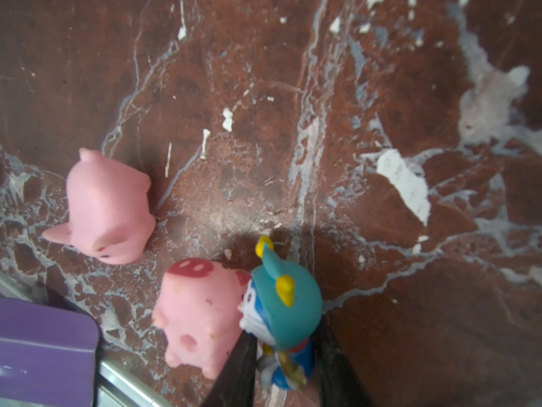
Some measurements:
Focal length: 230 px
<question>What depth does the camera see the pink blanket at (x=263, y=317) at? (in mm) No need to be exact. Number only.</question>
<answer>Not in this picture.</answer>
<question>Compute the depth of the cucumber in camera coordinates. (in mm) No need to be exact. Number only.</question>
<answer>No cucumber in this image.</answer>
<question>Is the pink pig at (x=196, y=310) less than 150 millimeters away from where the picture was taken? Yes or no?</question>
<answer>Yes.</answer>
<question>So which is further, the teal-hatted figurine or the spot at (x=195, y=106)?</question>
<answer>spot at (x=195, y=106)</answer>
